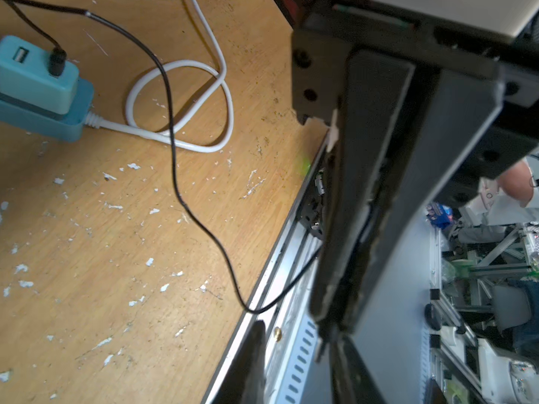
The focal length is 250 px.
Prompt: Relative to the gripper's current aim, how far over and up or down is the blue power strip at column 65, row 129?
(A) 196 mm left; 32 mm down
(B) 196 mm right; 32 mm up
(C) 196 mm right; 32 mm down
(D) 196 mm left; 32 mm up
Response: D

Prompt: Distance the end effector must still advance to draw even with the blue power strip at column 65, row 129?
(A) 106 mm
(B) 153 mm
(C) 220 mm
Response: B

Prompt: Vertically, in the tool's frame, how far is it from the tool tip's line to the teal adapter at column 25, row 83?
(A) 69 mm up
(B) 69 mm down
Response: A

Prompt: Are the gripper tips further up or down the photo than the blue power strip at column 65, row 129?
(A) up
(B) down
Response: B

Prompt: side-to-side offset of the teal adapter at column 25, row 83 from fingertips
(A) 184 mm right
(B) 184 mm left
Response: B

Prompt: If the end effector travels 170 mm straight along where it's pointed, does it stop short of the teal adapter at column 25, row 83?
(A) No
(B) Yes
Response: A

